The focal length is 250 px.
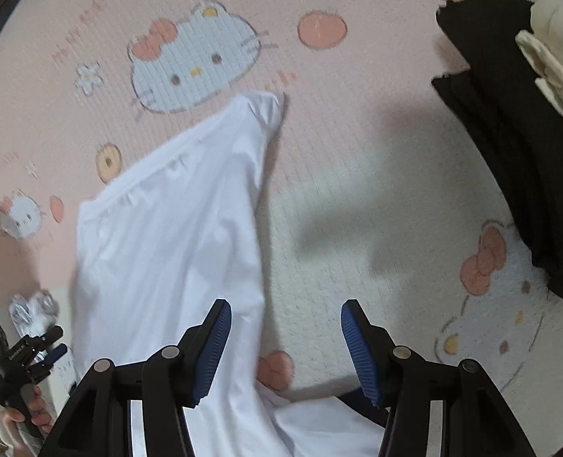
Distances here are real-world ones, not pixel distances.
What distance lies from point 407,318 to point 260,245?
0.149 metres

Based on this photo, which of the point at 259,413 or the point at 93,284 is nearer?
the point at 259,413

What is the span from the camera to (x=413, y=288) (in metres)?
0.183

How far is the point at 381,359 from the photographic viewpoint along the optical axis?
70mm

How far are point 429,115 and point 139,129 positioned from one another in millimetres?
366

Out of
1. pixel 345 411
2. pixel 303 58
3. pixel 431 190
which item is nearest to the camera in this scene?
pixel 345 411

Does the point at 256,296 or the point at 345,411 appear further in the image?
the point at 256,296

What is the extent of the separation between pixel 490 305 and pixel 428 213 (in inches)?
4.11

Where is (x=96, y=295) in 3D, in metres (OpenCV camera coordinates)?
(-0.319, 0.111, 0.325)

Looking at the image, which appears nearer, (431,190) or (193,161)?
(431,190)

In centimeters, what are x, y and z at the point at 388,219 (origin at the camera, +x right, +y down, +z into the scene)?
(9.5, -0.9, 20.6)

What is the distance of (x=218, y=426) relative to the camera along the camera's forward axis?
0.188m

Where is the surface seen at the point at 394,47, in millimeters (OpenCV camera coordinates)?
(146, -243, 236)

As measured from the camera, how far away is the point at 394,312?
18.3cm

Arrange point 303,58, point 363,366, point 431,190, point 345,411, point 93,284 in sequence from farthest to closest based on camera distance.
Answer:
point 93,284
point 303,58
point 431,190
point 345,411
point 363,366

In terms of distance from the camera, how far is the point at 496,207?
165mm

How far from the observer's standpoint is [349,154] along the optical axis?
0.761 feet

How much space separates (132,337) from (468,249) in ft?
1.312

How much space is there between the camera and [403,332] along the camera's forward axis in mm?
174

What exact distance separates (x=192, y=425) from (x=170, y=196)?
282 millimetres

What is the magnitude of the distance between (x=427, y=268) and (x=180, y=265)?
0.829 feet

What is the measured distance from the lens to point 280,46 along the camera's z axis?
25.1cm

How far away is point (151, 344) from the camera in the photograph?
0.247 metres
